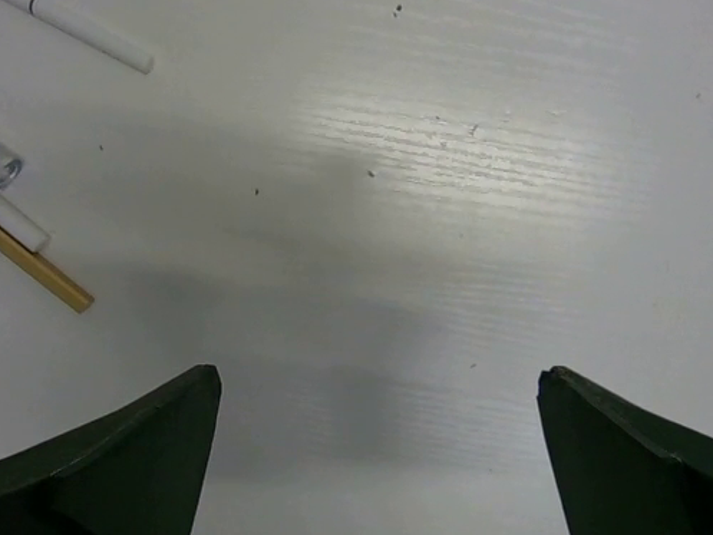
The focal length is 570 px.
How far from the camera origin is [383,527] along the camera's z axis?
23.2cm

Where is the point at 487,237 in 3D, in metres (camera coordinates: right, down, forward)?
(0.050, -0.011, 0.215)

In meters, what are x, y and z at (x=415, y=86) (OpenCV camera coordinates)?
(0.021, -0.065, 0.206)

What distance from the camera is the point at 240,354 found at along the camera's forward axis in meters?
0.22

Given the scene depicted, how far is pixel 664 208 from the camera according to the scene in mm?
215

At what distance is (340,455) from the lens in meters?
0.23

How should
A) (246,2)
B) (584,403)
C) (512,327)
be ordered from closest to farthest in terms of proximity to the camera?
(584,403)
(246,2)
(512,327)

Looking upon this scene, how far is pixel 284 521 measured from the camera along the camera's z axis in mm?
230

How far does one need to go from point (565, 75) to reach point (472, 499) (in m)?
0.17

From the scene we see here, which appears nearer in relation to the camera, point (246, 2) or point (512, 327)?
point (246, 2)

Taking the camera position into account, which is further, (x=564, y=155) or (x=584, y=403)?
(x=564, y=155)

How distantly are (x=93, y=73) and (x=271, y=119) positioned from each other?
0.06m

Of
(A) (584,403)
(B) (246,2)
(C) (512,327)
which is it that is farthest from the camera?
(C) (512,327)

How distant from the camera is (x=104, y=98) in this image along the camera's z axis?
0.20m

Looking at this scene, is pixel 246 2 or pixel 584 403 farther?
pixel 246 2

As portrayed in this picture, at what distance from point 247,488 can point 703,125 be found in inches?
9.04

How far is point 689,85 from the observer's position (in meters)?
0.21

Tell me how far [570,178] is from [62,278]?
193mm

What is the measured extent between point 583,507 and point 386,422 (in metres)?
0.12

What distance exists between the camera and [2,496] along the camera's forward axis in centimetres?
6.7

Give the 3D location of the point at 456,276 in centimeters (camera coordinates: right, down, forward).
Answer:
(3.9, 0.3, 21.7)

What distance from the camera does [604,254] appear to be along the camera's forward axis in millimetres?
217

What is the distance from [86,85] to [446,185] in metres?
0.13
